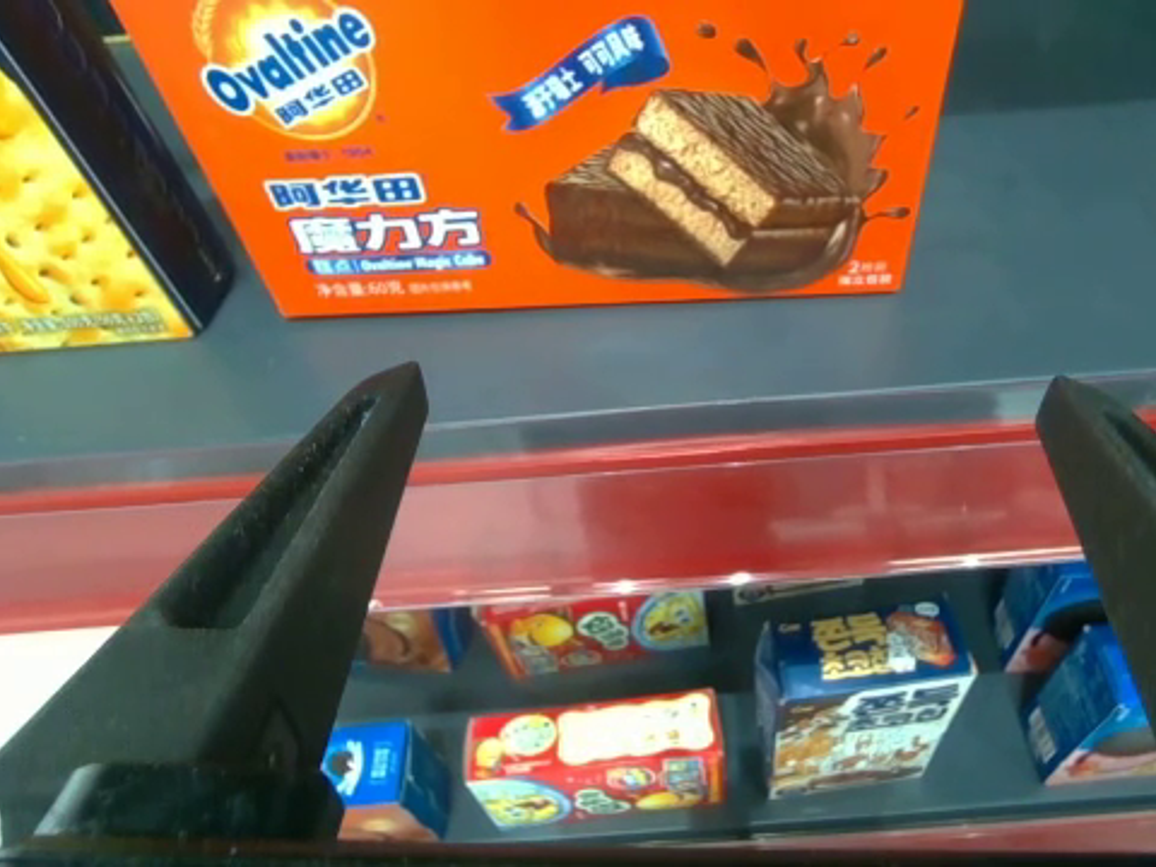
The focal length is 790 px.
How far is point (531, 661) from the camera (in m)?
0.511
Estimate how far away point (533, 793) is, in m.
0.437
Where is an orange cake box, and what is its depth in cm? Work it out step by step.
Pixel: (608, 757)
Edges: (465, 776), (723, 744)
Size in pixels = √((723 − 465)² + (776 − 744)²) = 260 px
Actual size ≈ 14.0 cm
Depth = focal length × actual size / size in pixels = 790 × 14.0 / 260 = 42.5 cm
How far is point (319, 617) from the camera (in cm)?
8.8
